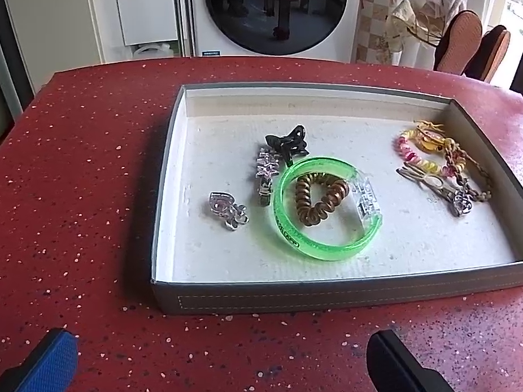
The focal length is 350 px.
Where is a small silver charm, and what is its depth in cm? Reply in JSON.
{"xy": [222, 205], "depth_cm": 23.9}
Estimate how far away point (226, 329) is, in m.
0.191
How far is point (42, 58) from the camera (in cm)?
84.9
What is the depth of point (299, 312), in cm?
19.5
